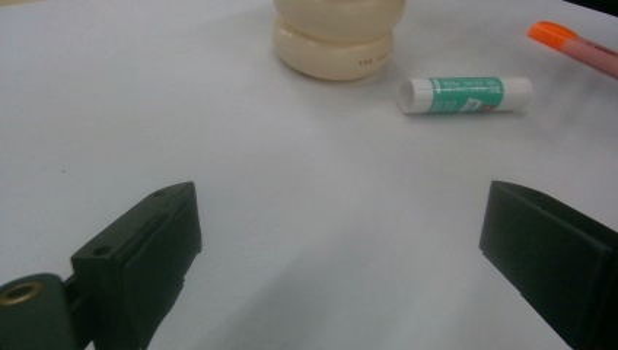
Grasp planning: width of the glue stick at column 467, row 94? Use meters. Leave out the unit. 0.024
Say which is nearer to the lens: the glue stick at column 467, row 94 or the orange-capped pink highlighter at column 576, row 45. glue stick
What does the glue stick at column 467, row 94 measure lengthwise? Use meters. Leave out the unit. 0.098
